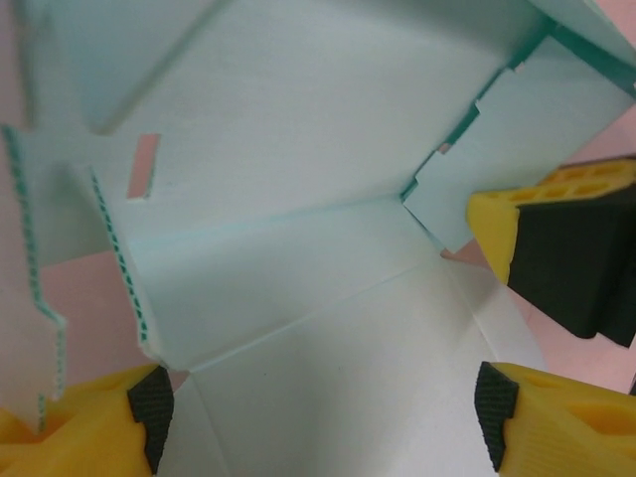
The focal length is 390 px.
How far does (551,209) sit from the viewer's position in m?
0.136

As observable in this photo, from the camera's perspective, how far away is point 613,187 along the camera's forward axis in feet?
0.434

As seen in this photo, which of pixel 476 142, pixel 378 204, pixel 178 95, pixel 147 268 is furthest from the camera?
pixel 378 204

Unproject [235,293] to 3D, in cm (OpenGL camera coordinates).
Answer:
(-3.0, -2.0, -14.1)

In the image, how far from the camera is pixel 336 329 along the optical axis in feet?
0.523

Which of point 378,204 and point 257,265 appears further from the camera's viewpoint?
point 378,204

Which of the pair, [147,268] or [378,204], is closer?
[147,268]

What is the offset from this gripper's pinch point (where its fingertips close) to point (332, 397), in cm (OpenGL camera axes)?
(0.4, -2.5, -5.4)

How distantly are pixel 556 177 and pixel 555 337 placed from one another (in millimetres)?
104

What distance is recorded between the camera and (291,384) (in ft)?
0.459

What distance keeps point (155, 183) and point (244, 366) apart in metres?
0.067

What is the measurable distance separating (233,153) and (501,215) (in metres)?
0.106

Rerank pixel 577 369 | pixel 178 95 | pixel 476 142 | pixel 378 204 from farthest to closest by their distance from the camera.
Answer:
1. pixel 577 369
2. pixel 378 204
3. pixel 476 142
4. pixel 178 95

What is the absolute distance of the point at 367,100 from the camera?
0.125 meters

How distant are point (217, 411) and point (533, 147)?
0.505ft

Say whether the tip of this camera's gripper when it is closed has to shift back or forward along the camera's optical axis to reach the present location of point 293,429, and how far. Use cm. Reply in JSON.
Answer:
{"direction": "forward", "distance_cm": 4.1}

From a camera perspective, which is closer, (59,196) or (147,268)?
(59,196)

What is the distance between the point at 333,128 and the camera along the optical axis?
0.418ft

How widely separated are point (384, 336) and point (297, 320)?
4.3 centimetres

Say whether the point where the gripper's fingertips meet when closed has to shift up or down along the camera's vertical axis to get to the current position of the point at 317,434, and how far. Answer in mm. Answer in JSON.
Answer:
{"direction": "down", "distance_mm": 36}

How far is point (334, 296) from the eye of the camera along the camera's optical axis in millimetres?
165

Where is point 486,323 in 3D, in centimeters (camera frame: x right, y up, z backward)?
(8.7, -4.4, -20.2)

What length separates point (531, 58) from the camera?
0.144m

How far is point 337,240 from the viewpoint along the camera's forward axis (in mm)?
177

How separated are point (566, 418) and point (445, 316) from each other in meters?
0.129

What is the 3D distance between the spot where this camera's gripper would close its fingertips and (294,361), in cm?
5.2

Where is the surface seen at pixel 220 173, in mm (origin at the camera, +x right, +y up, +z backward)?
(-29, 19, -116)
